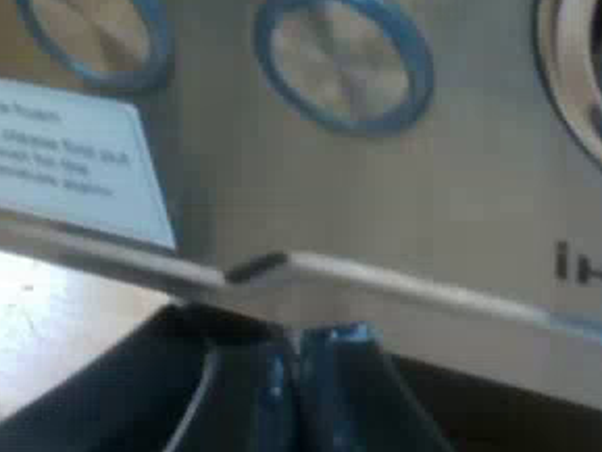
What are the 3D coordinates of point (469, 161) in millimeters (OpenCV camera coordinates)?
(18, -7, 136)

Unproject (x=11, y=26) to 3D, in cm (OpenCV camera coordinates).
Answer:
(-3.4, -2.4, 14.9)

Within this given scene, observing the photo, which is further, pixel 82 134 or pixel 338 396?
pixel 82 134

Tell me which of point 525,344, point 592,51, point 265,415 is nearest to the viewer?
point 265,415

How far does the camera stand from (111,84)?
0.491 ft

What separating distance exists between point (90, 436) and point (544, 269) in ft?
0.276

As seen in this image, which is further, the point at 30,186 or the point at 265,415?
the point at 30,186

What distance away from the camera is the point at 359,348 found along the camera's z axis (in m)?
0.112

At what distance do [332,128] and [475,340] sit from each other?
0.034 meters

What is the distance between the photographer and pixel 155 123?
15.2 centimetres

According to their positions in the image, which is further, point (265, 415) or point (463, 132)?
point (463, 132)

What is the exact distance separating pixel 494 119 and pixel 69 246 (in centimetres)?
7.1

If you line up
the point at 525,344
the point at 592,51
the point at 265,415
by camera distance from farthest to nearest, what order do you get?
1. the point at 525,344
2. the point at 592,51
3. the point at 265,415

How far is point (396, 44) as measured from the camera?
0.129 meters

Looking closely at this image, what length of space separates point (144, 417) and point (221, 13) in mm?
84

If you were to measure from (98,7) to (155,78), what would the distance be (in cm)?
1.0

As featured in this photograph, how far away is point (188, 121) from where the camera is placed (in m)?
0.149

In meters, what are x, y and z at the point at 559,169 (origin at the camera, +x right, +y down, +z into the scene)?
(0.027, -0.006, 0.132)

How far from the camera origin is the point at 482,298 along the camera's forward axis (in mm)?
151

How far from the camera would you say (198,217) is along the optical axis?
161mm

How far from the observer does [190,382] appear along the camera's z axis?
0.202m

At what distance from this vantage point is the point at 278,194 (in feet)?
0.498
